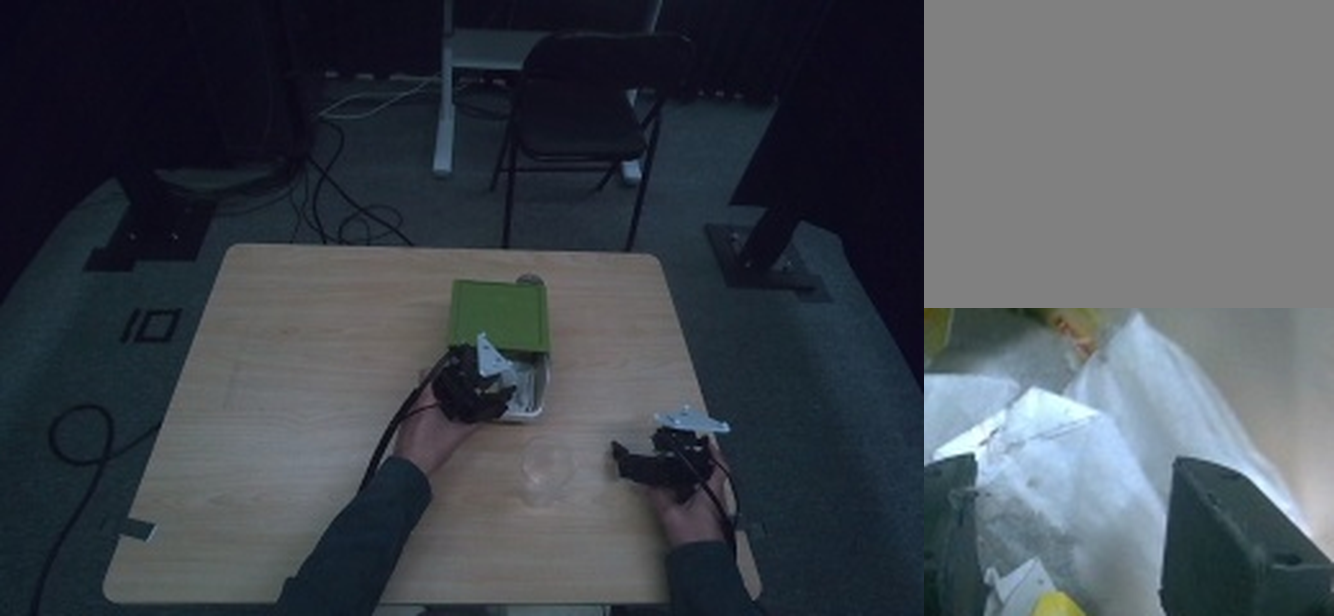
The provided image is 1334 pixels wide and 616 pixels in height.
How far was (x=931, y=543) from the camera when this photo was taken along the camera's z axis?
72 mm

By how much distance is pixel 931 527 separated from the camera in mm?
75

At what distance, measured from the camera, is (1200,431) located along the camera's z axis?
12.8 cm

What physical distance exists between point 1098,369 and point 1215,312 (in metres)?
0.025

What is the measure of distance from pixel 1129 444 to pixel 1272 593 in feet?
0.177

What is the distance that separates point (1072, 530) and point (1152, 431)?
2.6 cm

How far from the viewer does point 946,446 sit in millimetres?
112

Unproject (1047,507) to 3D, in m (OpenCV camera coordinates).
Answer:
(-0.014, 0.008, 0.112)

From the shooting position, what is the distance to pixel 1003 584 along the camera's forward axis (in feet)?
0.328

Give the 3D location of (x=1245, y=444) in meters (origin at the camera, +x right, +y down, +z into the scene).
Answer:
(0.022, -0.003, 0.135)

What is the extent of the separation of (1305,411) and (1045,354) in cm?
5.9

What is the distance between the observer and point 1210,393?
0.132 metres

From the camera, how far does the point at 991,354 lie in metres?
0.146

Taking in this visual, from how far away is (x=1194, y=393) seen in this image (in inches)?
5.08

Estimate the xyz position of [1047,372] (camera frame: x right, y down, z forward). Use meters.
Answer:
(-0.019, -0.021, 0.149)

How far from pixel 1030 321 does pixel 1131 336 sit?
46 millimetres

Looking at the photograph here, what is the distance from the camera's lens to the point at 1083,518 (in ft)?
0.377

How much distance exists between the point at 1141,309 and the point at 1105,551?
5.9 centimetres
